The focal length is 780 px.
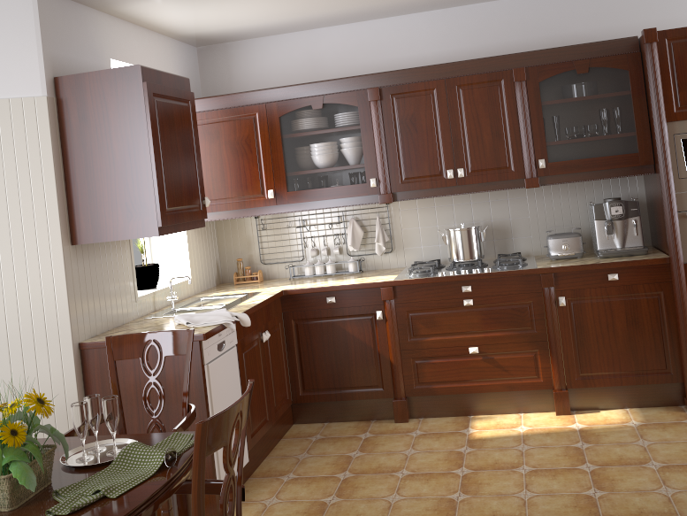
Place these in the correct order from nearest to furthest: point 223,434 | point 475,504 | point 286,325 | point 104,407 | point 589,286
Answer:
point 223,434
point 104,407
point 475,504
point 589,286
point 286,325

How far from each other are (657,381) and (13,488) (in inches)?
138

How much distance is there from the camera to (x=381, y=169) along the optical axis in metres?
4.60

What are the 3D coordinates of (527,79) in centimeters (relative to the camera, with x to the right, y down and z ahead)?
(105, -102, 439)

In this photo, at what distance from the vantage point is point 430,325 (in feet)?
15.0

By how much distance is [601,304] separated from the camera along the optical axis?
4347 mm

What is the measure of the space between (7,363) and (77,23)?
164cm

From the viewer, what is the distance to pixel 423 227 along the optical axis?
5.08m

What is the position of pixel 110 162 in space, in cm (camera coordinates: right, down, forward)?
(-106, -43, 352)

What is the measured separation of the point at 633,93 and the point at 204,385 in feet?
9.10

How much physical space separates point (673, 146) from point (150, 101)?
9.01 ft

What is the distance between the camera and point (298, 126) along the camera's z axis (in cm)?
471

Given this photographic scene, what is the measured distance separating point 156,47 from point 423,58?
5.55 feet

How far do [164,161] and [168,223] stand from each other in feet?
0.94

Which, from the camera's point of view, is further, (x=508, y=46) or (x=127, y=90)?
(x=508, y=46)

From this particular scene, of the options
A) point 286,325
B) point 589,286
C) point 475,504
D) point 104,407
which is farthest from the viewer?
point 286,325

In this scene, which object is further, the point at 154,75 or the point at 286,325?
the point at 286,325

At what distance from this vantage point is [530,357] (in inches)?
176

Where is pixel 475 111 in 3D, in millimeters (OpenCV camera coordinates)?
(765, -844, 4474)

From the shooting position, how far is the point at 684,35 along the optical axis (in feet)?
13.4

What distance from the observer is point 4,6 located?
3.40 metres

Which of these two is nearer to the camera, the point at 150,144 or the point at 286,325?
the point at 150,144

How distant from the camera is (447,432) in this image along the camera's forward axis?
436 centimetres
